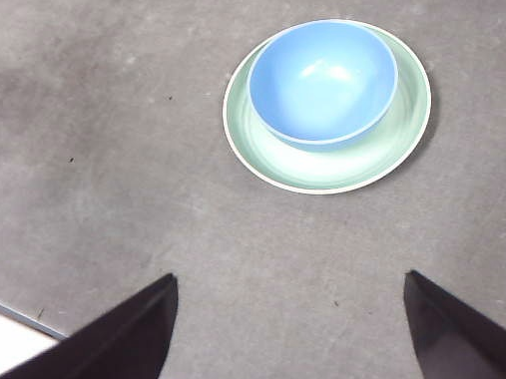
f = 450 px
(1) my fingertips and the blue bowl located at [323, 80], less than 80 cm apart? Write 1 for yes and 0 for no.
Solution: 1
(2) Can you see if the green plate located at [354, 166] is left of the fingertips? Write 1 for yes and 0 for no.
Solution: 0
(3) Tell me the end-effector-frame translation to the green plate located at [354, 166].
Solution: right 6.1 cm / down 7.1 cm / forward 29.8 cm
